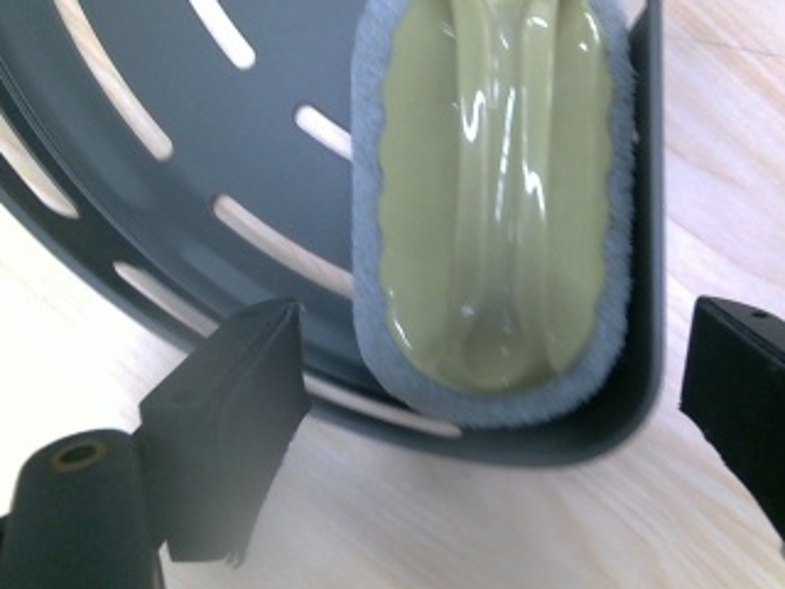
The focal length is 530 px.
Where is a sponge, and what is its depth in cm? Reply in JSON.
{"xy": [494, 79], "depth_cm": 13.5}
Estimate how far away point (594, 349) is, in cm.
15.1
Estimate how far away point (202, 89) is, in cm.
17.4
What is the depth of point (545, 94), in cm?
13.7
